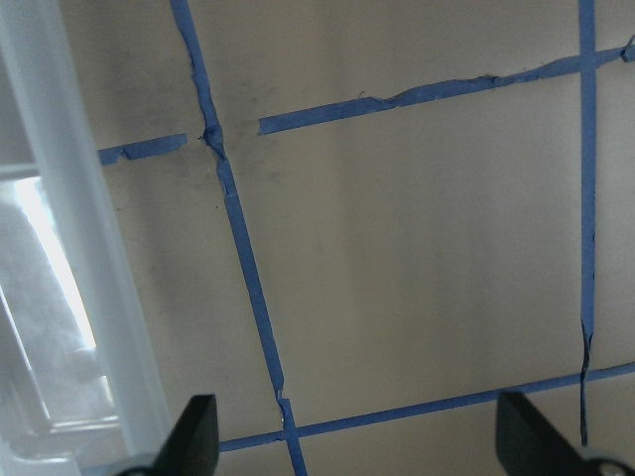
The off-center distance of the lid at pixel (69, 258) from the gripper centerline is 0.183 metres to the left.
Along where the gripper points, the separation between its tips and the lid at pixel (69, 258) is 0.157 metres.
